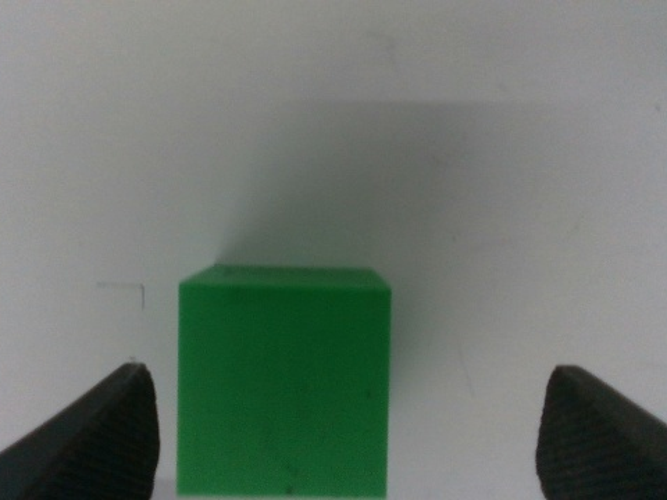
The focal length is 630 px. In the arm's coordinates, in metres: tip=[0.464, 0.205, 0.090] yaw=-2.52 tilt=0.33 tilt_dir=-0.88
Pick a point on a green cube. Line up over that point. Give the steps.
Green cube: at (282, 384)
Spot straight below the gripper: (344, 380)
Error right in the image ≈ -0.014 m
Error up in the image ≈ -0.001 m
Image right, in the arm's axes = (cos(yaw), sin(yaw)) = (cos(-2.52), sin(-2.52)) = (-0.813, -0.582)
Image up, in the arm's axes = (-sin(yaw), cos(yaw)) = (0.582, -0.813)
Move = error right · image right + error up · image up = -0.014 · (-0.813, -0.582) + (-0.001) · (0.582, -0.813) = (0.011, 0.009) m
New position = tip + move = (0.464, 0.205) + (0.011, 0.009) = (0.475, 0.214) m
Length of the move = √(0.011² + 0.009²) = 0.014 m
Lined up to begin with (within 0.02 m)? 0.014 < 0.02, so yes
